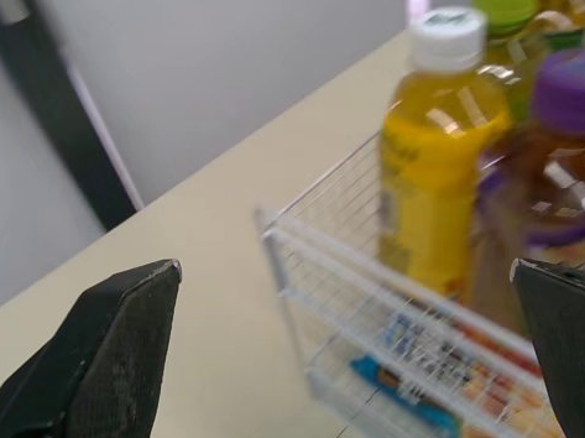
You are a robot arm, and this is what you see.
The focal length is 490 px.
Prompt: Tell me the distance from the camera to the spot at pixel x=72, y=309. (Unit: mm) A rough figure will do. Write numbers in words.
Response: Seventy-four millimetres.

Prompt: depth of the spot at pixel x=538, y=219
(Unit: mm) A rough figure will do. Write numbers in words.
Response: One hundred eighty-nine millimetres.

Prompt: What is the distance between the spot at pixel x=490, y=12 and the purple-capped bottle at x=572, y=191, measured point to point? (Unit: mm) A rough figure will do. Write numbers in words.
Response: Ninety-nine millimetres.

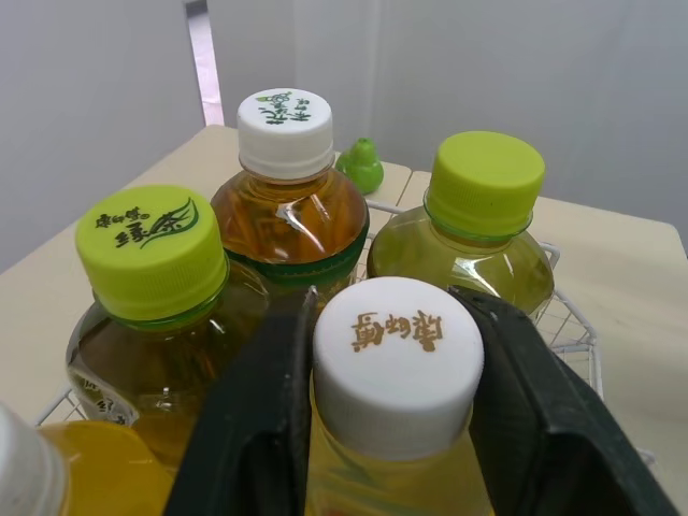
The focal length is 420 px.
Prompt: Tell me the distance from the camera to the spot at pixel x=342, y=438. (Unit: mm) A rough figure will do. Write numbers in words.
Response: Seventy-seven millimetres.

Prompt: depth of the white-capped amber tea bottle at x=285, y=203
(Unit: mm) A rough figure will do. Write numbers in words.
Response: One hundred forty-three millimetres.

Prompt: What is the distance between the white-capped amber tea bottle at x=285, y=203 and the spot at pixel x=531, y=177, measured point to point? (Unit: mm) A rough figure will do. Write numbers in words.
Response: Seventy-seven millimetres.

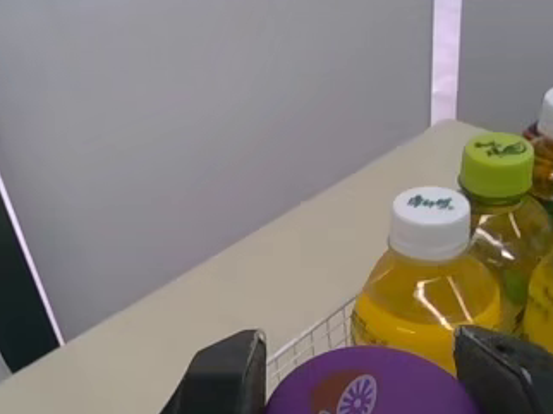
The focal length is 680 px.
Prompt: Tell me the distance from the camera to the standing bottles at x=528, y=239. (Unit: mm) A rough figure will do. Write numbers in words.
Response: Three hundred millimetres.

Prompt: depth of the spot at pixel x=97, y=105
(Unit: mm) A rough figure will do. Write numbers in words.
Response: Seven hundred sixty millimetres.

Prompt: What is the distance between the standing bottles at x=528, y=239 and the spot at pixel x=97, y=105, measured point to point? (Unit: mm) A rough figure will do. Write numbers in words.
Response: Five hundred sixty-six millimetres.

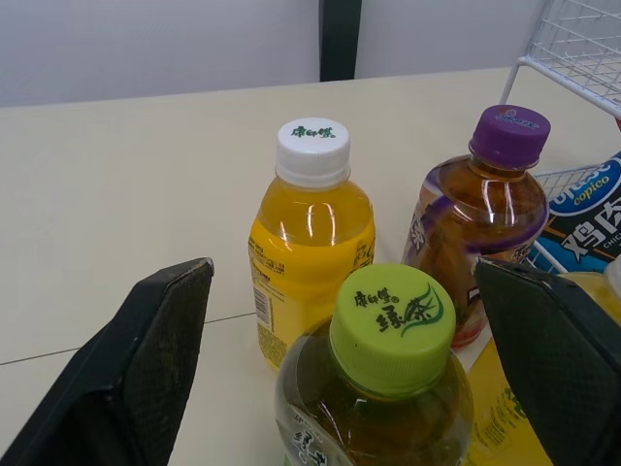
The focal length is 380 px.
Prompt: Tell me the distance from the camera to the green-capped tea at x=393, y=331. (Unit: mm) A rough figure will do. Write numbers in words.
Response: Eighty-five millimetres.

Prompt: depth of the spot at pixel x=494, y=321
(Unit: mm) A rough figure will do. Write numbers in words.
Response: Ninety-three millimetres.

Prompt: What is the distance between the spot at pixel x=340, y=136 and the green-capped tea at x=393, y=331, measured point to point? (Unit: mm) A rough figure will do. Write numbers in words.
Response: Ninety millimetres.

